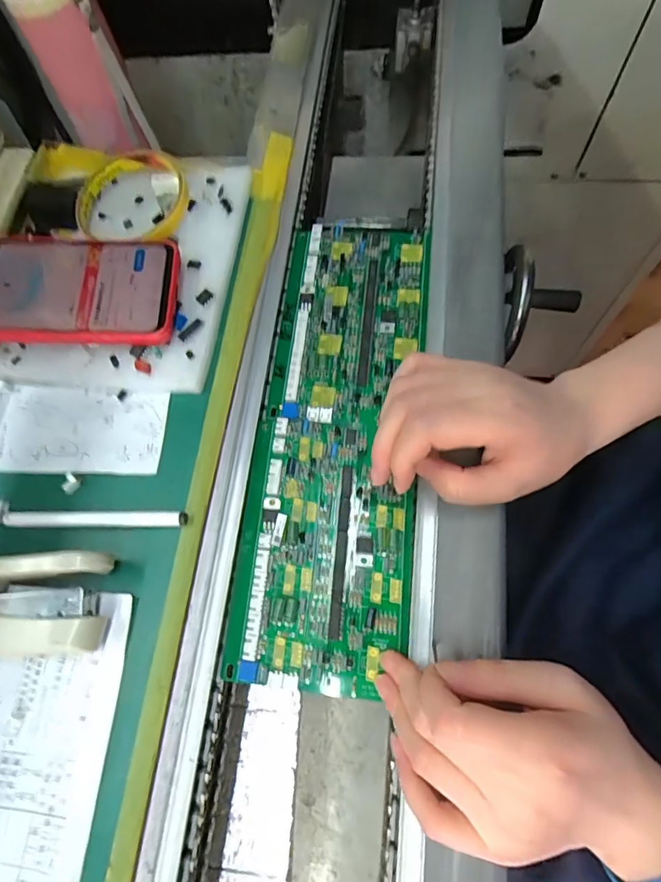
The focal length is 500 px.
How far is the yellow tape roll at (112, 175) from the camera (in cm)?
36.1
